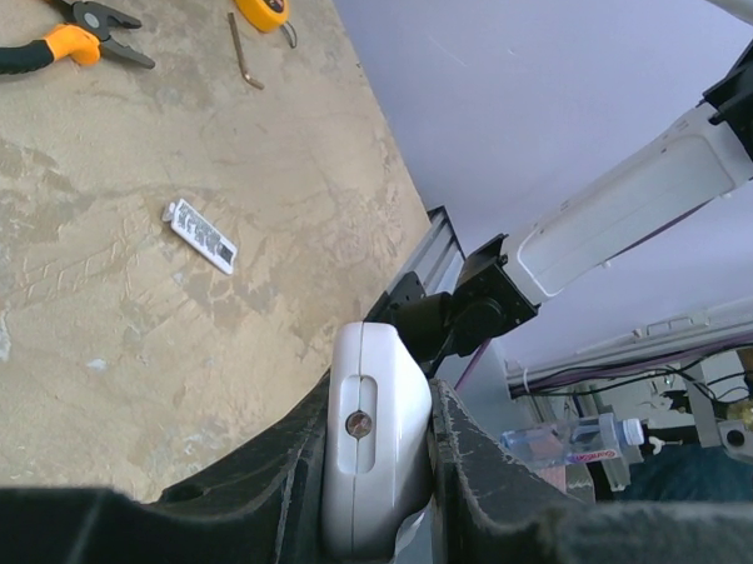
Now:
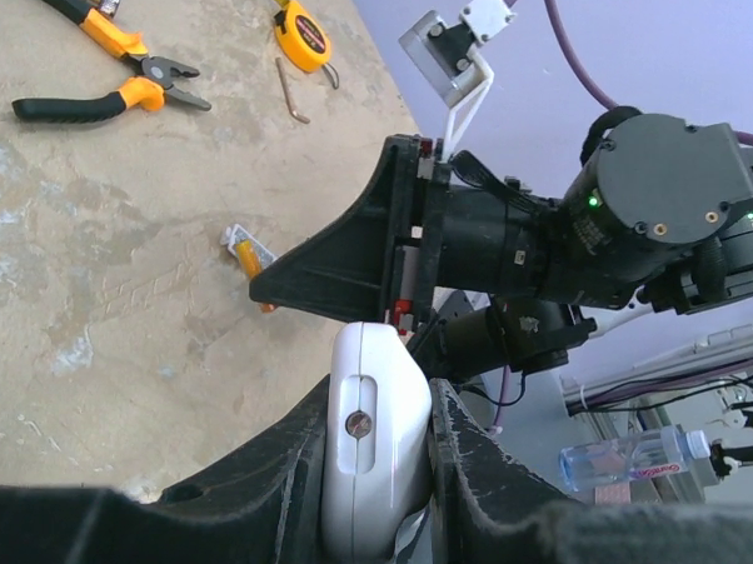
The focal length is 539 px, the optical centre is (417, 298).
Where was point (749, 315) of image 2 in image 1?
[686, 307]
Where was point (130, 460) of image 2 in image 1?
[54, 464]
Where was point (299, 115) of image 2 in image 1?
[252, 79]
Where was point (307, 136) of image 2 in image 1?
[260, 103]
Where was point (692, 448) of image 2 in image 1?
[627, 435]
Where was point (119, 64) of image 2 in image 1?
[45, 6]
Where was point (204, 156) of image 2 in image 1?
[145, 121]
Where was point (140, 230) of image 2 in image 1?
[70, 203]
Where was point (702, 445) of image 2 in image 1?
[637, 433]
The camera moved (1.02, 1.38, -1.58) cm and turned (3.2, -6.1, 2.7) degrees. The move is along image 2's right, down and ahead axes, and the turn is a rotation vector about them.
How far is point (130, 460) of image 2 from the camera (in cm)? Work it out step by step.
Match in image 1: (54, 464)
Lens distortion: small
With the camera's turn undone = (54, 464) rotated by (-3.2, 6.1, -2.7) degrees = (135, 501)
Disparity in y = 501 - 460 = 41 px
Pixels from centre = 501 - 298 = 203 px
Depth = (focal length * move down - pixels from centre * move ahead) / disparity = (539 * 1.38 - 203 * (-1.58)) / 41 = (743.82 - (-320.74)) / 41 = 1064.56 / 41 = 26.0 cm
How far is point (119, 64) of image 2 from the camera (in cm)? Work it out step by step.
Match in image 1: (45, 6)
Lens distortion: small
With the camera's turn undone = (45, 6) rotated by (-3.2, 6.1, -2.7) degrees = (121, 76)
Disparity in y = 76 - 64 = 12 px
Pixels from centre = 76 - 298 = -222 px
Depth = (focal length * move down - pixels from centre * move ahead) / disparity = (539 * 1.38 - (-222) * (-1.58)) / 12 = (743.82 - 350.76) / 12 = 393.06 / 12 = 32.8 cm
